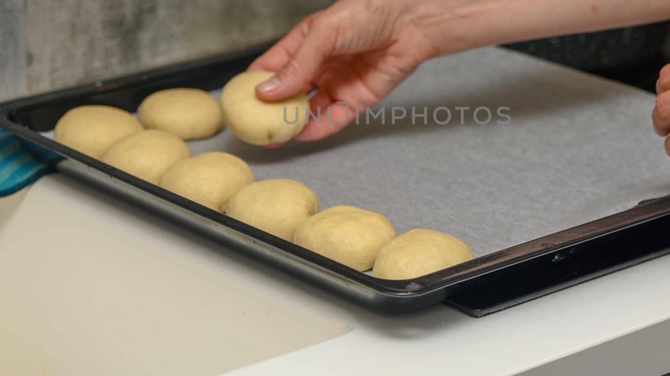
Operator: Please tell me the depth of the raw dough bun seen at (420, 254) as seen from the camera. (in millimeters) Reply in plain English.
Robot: Relative to the camera, the raw dough bun seen at (420, 254) sits at a depth of 769 mm.
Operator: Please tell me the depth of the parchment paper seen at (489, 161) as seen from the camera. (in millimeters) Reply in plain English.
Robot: Relative to the camera, the parchment paper seen at (489, 161) sits at a depth of 922 mm.
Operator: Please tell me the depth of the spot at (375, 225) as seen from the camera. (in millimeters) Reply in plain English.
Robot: Relative to the camera, the spot at (375, 225) sits at a depth of 801 mm.
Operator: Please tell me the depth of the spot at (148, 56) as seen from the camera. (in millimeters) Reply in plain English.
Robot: Relative to the camera, the spot at (148, 56) sits at a depth of 1084 mm.
